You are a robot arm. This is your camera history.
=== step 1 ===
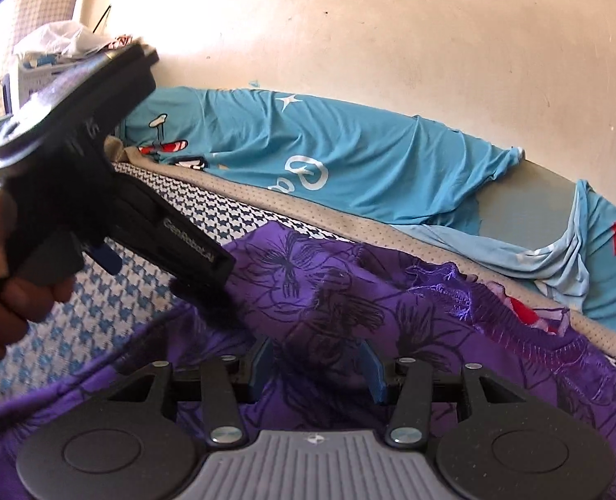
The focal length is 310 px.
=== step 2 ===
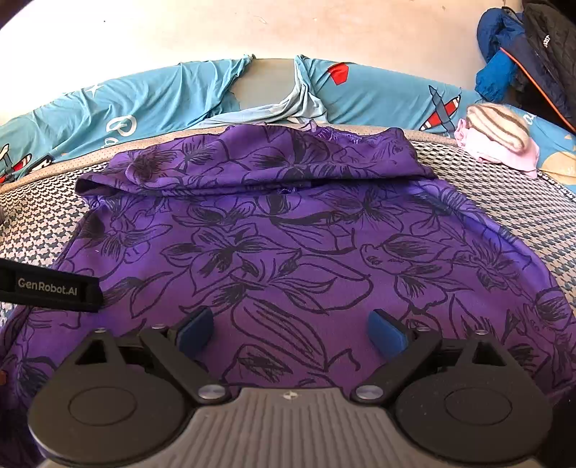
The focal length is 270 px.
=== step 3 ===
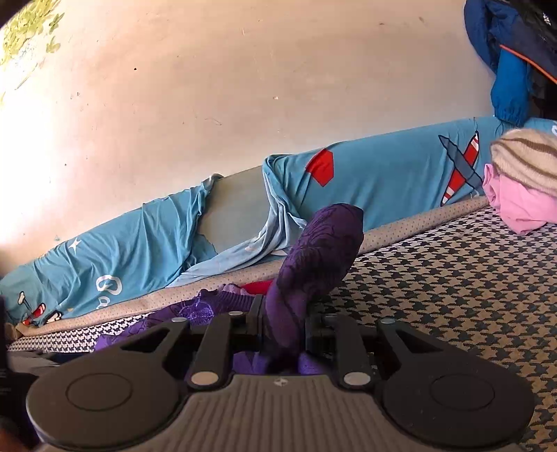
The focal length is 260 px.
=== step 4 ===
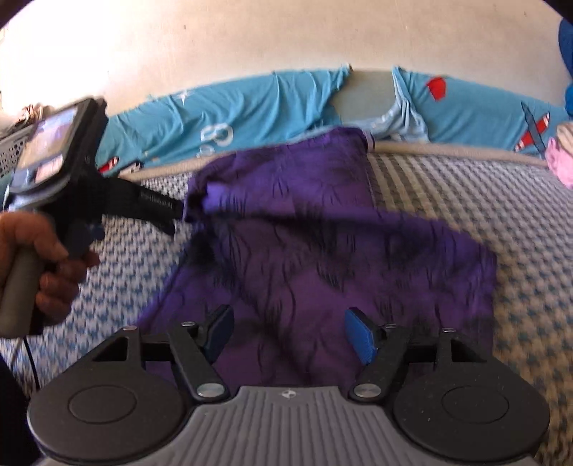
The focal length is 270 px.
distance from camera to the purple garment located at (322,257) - 0.212 m
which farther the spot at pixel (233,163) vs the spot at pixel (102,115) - the spot at pixel (233,163)
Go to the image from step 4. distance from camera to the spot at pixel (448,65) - 0.434 m
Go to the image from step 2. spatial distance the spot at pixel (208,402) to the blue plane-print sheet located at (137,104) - 0.565 m
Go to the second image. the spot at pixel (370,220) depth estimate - 0.247 m
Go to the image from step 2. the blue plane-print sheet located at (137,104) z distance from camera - 0.415 m
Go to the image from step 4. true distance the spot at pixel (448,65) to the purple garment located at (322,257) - 0.610 m
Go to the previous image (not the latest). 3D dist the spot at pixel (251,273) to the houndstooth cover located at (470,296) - 0.314 m
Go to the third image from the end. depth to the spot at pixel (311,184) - 0.283 m
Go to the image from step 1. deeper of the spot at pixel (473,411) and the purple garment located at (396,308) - the purple garment located at (396,308)
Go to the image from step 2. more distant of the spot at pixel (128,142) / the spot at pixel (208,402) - the spot at pixel (128,142)
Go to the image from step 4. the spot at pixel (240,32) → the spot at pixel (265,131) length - 0.269 m
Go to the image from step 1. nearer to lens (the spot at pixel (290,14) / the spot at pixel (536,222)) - the spot at pixel (536,222)
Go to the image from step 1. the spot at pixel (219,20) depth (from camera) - 0.537 m
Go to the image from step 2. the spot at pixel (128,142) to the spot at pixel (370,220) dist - 0.475 m
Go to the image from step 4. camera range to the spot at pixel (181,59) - 0.485 m
